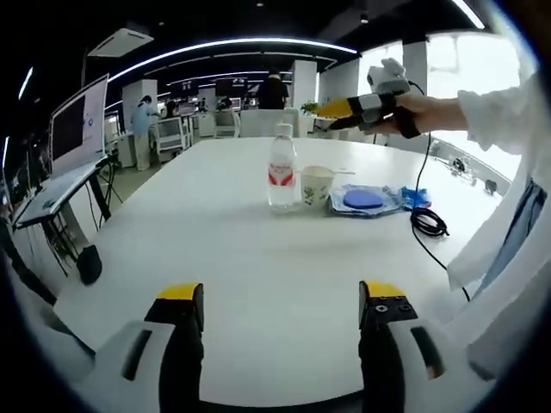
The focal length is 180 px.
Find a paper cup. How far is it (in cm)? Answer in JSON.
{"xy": [316, 178], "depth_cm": 34.5}
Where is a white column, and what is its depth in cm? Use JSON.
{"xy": [305, 69], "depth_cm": 466.6}
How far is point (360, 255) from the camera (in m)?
0.276
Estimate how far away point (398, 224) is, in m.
0.347
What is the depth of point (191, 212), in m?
0.371
